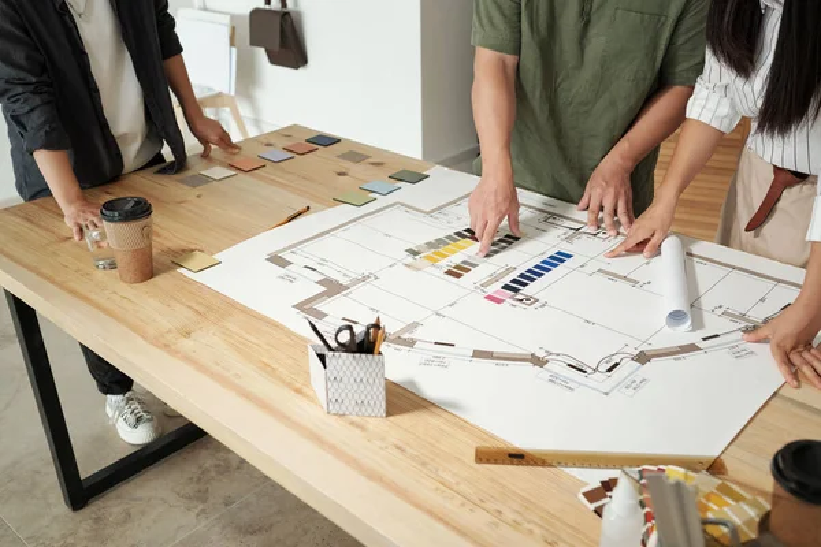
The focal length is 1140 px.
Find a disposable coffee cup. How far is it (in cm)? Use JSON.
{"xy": [130, 237], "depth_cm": 197.8}
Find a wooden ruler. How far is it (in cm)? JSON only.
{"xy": [583, 460], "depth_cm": 159.4}
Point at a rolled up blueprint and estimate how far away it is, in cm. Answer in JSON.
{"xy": [675, 286], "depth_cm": 191.6}
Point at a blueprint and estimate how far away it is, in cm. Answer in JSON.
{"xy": [526, 316], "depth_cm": 189.2}
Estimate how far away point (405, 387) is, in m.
1.738
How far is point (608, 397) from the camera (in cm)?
169.9
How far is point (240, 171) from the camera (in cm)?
254.6
